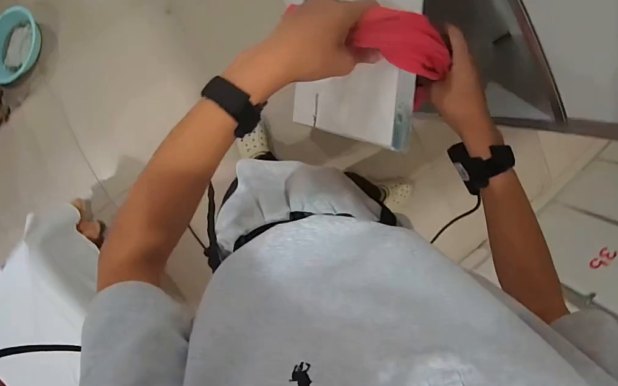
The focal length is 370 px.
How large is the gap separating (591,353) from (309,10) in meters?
0.43

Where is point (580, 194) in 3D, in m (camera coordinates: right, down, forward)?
(1.282, 0.007, 1.436)

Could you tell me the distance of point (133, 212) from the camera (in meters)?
0.30

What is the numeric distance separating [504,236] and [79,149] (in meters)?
1.47

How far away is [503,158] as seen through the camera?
1.276ft

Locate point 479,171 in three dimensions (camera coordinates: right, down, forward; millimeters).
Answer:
(197, -26, 403)

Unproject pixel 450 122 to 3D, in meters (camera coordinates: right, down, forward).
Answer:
(0.162, -0.082, 0.405)

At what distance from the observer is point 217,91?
1.084 feet

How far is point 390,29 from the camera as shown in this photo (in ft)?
1.06

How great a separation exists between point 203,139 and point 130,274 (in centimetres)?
13.5

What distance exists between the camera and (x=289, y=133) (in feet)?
4.59

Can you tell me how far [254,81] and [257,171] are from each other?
19.1 cm

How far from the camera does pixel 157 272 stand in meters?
0.32

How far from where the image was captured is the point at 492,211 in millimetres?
405

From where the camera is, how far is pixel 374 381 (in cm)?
19.7

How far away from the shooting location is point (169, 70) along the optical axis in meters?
1.30
